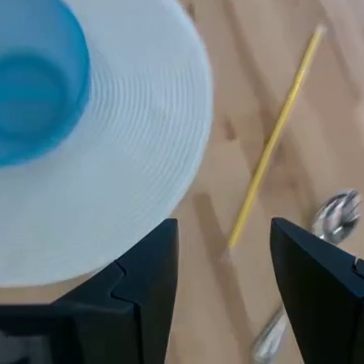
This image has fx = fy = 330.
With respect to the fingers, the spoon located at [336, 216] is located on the right.
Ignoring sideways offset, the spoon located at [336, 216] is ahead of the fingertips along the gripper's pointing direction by 8 in.
